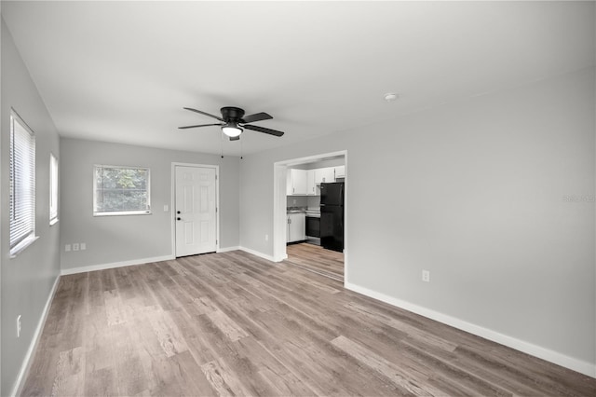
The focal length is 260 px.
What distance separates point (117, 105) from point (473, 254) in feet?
13.2

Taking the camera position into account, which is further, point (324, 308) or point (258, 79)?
point (324, 308)

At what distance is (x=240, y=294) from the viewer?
11.8 ft

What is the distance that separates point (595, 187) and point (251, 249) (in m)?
5.43

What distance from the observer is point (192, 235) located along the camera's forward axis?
585cm

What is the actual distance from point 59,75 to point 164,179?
340cm

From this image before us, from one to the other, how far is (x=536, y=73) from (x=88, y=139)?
6.08 meters

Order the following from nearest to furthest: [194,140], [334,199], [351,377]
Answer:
1. [351,377]
2. [194,140]
3. [334,199]

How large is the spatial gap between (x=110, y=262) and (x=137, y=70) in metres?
4.18

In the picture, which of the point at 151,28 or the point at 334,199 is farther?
the point at 334,199

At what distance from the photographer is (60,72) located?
212 cm

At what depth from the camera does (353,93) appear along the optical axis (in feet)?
8.39

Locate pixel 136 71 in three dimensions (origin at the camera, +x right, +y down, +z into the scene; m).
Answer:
(-1.28, -1.00, 2.09)

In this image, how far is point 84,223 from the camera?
15.2 ft

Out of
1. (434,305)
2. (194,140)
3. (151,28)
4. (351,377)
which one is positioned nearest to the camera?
(151,28)

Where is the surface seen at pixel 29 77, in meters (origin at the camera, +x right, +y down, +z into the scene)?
(-2.18, -0.98, 2.15)

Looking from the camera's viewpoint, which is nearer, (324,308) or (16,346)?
(16,346)

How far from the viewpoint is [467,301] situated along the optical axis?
2678mm

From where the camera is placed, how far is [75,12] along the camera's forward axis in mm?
1436

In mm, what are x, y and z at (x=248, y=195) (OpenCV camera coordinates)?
(-1170, -77, 6215)

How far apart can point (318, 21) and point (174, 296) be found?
3.56 m

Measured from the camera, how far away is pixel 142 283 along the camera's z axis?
13.3ft

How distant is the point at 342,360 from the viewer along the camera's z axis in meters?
2.20
